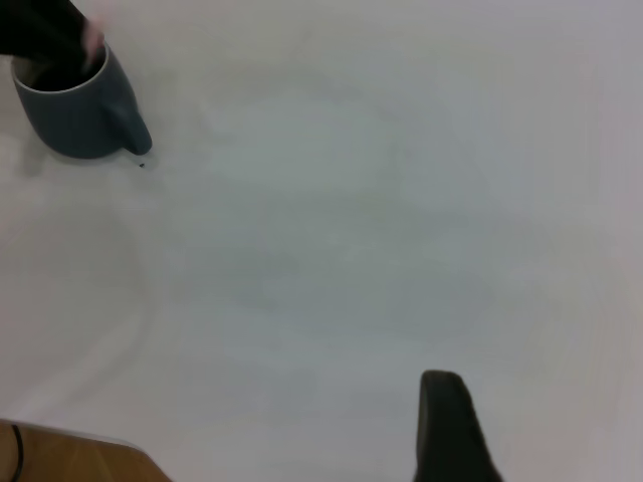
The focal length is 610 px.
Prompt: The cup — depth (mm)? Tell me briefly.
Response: The cup appears at a camera distance of 543 mm.

